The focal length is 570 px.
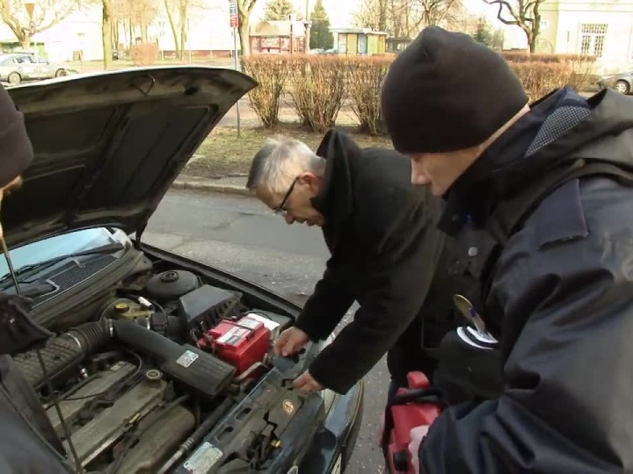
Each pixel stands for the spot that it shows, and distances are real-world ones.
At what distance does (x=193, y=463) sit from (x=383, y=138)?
8.94 m

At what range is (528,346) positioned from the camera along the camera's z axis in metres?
1.00

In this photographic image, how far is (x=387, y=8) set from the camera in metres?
33.3

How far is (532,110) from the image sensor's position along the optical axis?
4.28 feet

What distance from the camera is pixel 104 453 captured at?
1864mm

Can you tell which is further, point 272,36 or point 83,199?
point 272,36

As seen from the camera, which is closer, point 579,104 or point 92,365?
point 579,104

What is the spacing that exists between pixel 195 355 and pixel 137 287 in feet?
2.61

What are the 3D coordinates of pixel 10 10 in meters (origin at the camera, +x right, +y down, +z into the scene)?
(-16.09, -11.92, 30.40)

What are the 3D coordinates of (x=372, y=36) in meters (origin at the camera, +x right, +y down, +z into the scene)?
(2.65, -9.53, 27.15)

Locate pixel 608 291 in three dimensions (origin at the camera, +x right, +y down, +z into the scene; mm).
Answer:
(483, 91, 939)

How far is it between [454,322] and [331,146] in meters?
0.89

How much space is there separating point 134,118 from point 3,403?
61.7 inches

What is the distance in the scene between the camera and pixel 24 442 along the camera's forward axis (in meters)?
0.93

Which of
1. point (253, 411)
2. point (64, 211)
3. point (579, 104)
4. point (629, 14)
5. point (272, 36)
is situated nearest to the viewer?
point (579, 104)

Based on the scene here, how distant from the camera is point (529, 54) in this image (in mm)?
15297

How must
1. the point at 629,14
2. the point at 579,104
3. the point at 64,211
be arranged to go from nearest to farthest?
the point at 579,104
the point at 64,211
the point at 629,14

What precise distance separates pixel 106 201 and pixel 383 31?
32343 millimetres

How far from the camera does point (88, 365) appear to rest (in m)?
2.30

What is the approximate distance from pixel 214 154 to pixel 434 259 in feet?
26.7

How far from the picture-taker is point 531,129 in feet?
4.08

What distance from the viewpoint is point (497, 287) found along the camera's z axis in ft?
3.73

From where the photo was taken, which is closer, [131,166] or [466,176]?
[466,176]
